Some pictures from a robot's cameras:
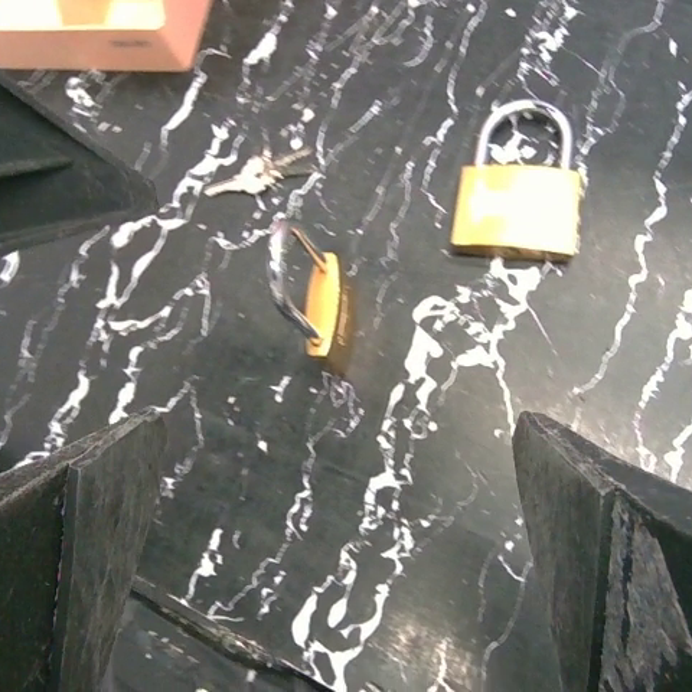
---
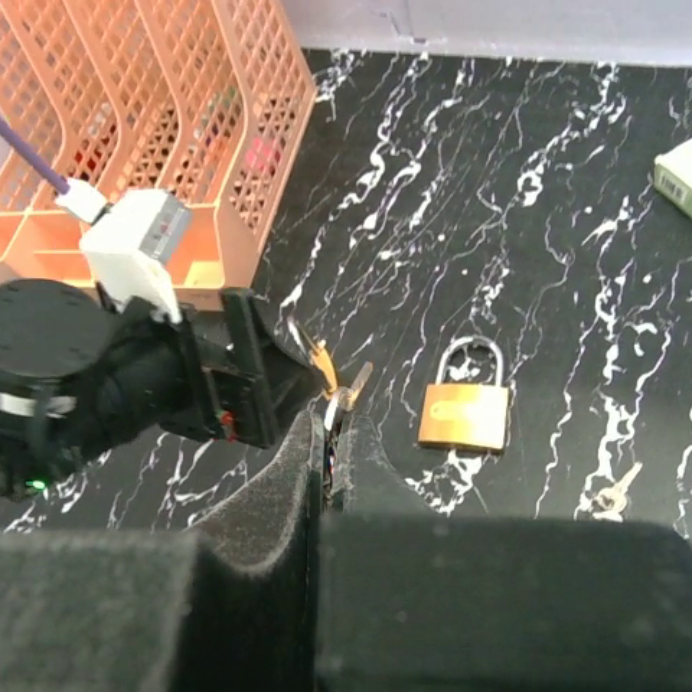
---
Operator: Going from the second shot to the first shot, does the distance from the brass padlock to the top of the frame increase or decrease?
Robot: decrease
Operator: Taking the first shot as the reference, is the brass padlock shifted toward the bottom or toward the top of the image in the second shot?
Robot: toward the bottom
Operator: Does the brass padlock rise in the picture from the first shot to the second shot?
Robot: no
